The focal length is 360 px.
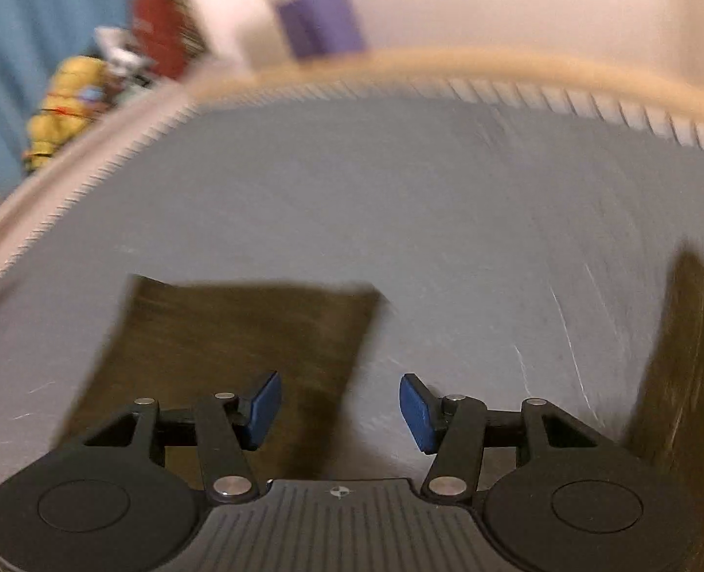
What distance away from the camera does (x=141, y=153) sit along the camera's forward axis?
82.0cm

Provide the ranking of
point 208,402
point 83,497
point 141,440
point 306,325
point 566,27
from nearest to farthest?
point 83,497, point 141,440, point 208,402, point 306,325, point 566,27

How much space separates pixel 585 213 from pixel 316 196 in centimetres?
23.4

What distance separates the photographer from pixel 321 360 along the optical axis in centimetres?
20.4

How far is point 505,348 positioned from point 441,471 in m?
0.129

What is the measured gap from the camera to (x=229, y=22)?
0.894 m

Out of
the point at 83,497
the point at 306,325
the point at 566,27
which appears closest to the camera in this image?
the point at 83,497

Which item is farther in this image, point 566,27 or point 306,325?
point 566,27

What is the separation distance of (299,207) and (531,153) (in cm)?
22.1

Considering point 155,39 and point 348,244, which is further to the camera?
point 155,39

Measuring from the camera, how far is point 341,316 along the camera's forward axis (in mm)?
222

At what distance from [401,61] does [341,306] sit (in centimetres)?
47.3

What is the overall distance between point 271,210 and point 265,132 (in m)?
0.265

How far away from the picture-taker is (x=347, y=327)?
0.215 meters

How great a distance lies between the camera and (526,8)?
1.811ft

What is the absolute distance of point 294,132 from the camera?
1.601 ft

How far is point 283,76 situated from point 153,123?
472 millimetres

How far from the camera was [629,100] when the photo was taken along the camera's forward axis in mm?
289

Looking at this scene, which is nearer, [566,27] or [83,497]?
[83,497]

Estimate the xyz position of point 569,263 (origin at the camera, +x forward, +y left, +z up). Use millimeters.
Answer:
(196, -133, 14)

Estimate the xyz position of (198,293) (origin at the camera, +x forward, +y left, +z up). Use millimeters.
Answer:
(284, 126, -5)

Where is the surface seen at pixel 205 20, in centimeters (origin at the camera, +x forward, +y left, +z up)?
(83.9, 44.2, 82.1)

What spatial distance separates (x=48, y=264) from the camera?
21.10 inches
